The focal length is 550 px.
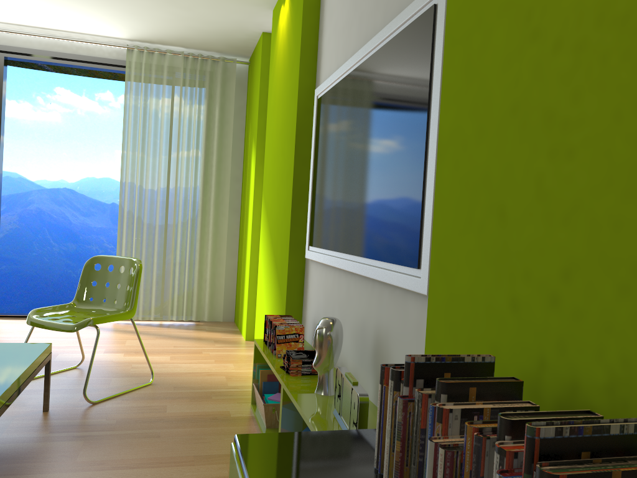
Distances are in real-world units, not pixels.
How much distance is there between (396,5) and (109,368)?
2900mm

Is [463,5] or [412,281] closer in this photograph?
[463,5]

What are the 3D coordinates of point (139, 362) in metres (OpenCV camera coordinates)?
(-1.25, 0.86, 3.84)

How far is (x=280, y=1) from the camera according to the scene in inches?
153

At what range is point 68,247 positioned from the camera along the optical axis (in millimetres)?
10891

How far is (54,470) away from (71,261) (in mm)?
9571

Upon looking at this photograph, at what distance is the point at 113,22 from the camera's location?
465 centimetres

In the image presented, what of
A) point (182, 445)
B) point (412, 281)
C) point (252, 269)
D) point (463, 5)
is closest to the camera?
point (463, 5)

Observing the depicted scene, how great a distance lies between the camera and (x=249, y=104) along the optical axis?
5.28 metres

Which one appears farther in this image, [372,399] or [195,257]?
[195,257]

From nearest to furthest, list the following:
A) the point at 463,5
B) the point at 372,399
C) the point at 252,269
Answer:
the point at 463,5
the point at 372,399
the point at 252,269

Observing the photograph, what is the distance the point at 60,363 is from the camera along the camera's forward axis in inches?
145

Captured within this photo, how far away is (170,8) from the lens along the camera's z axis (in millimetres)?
4272

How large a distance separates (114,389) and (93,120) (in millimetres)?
8990

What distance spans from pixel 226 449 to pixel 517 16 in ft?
6.94

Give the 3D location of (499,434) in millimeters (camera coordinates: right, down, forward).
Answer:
(224, 243, 684)

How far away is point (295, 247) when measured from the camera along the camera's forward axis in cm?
318

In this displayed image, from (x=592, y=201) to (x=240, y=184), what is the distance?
4861 mm

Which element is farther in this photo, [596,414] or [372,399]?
[372,399]

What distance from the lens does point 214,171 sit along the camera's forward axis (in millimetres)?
5354

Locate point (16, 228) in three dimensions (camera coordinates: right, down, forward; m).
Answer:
(-5.77, -0.21, 10.54)

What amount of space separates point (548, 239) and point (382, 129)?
112cm

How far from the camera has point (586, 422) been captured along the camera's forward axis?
631mm
